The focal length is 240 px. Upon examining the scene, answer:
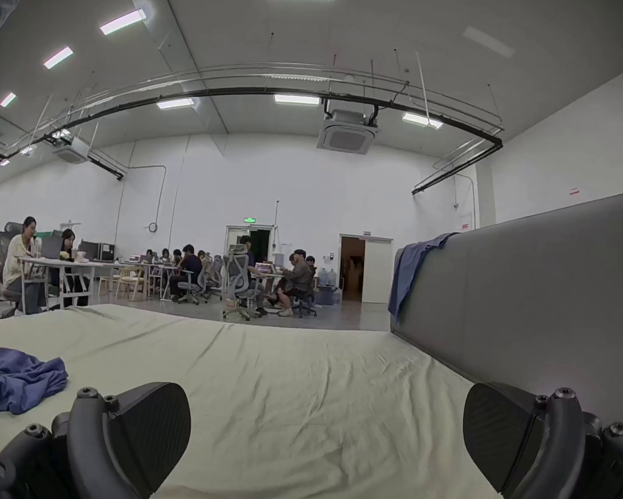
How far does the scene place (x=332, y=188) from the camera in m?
7.626

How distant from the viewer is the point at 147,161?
289.96 inches

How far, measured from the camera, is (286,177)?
7.583 metres

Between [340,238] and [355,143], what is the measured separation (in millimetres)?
3577

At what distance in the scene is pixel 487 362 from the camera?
533 mm

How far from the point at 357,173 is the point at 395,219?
1.984m

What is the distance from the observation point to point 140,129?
21.960 ft

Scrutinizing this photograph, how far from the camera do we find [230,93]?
11.563ft

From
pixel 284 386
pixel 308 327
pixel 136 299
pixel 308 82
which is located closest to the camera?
pixel 284 386

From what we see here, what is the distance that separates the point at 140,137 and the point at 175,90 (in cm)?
375.8

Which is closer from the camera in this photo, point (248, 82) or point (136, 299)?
point (136, 299)

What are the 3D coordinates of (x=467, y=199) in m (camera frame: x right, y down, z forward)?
(5.248, -1.768, 7.062)

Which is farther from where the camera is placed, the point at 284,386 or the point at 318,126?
the point at 318,126

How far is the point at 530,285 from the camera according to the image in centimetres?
43.0

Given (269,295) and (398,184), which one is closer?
(269,295)

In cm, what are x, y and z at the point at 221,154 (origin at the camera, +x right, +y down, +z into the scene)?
(-306.3, -320.8, 754.3)

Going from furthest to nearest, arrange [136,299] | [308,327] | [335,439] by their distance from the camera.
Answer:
[136,299], [308,327], [335,439]

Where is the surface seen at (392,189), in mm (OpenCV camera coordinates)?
(2705, -2037, 7739)

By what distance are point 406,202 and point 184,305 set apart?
7.191 metres

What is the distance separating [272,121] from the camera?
703.7 centimetres

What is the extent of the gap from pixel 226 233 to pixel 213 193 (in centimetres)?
144.4

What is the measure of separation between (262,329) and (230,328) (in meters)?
0.178

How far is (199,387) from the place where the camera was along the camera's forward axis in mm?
535
